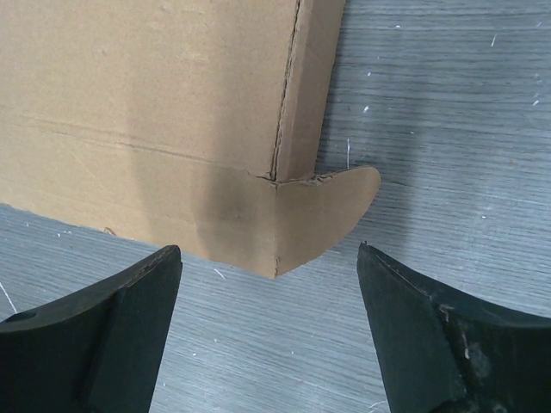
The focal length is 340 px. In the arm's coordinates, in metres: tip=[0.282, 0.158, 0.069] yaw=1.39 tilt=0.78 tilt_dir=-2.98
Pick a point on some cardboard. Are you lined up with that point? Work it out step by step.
Cardboard: at (161, 120)
Going straight down, the gripper lands at: (268, 248)
Error right in the picture: about -0.045 m
Error up in the picture: about 0.057 m
Picture right, in the arm's axes = (cos(yaw), sin(yaw)) = (cos(1.39), sin(1.39)) = (0.180, 0.984)
Picture up, in the arm's axes = (-sin(yaw), cos(yaw)) = (-0.984, 0.180)
Move = error right * picture right + error up * picture up = -0.045 * (0.180, 0.984) + 0.057 * (-0.984, 0.180) = (-0.064, -0.034) m
New position = tip + move = (0.282, 0.158) + (-0.064, -0.034) = (0.218, 0.124) m
Distance to move = sqrt((-0.064)^2 + (-0.034)^2) = 0.072 m
Lined up (within 0.02 m)? 0.072 >= 0.02, so no
